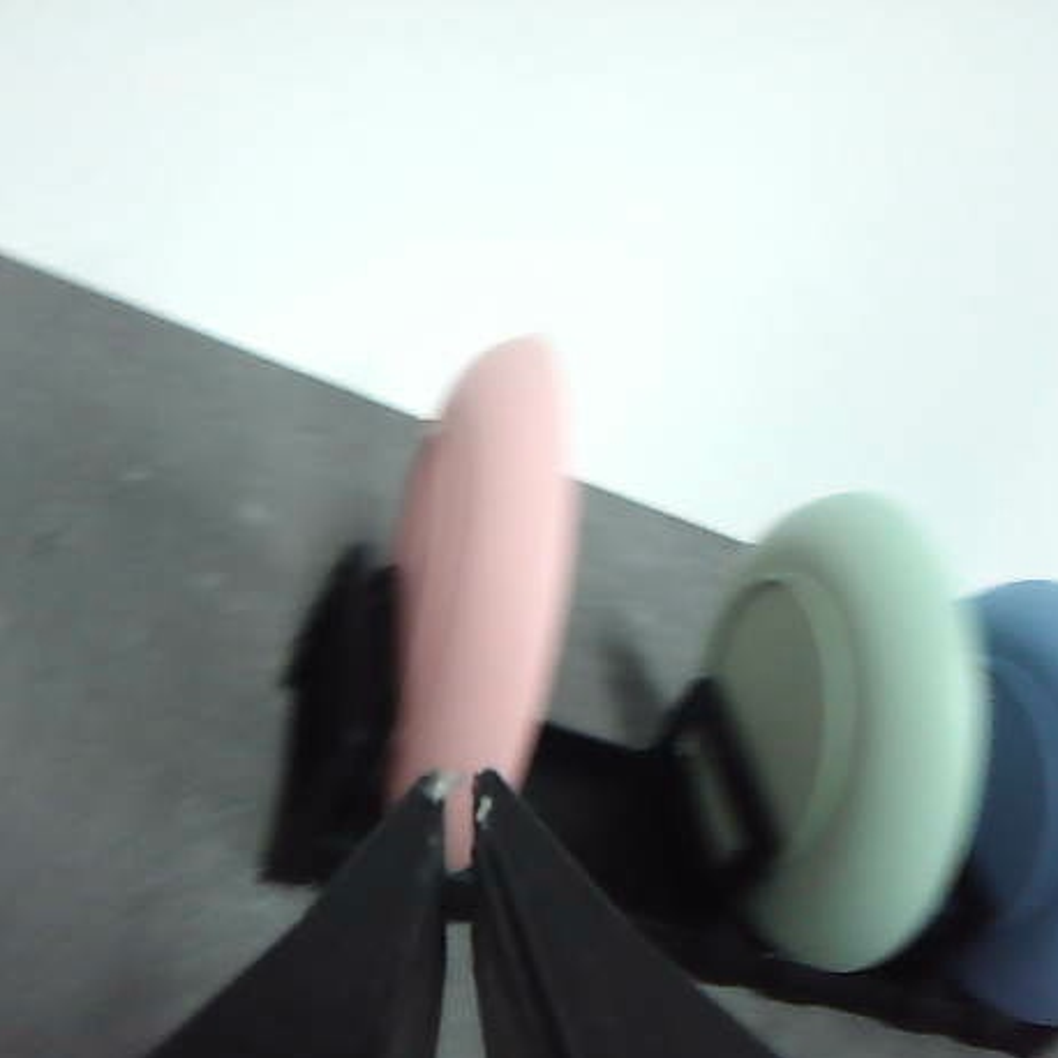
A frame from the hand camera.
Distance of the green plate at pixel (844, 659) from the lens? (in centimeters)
The green plate at pixel (844, 659) sits about 39.5cm away.
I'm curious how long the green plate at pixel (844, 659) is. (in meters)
Best guess, 0.182m.
